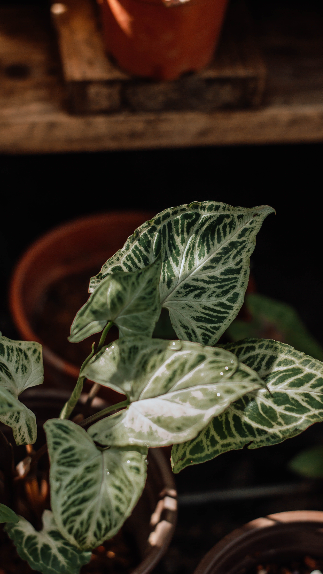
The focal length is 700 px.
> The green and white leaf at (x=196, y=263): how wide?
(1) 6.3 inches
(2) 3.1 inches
(2)
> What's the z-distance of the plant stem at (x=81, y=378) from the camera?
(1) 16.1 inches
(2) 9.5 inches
(1)
